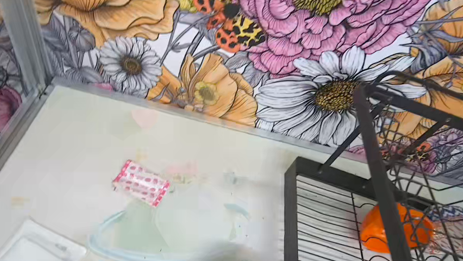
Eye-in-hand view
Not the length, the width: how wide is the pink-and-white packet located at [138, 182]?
Around 5.1 centimetres

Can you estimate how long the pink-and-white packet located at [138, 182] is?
Around 8.7 centimetres

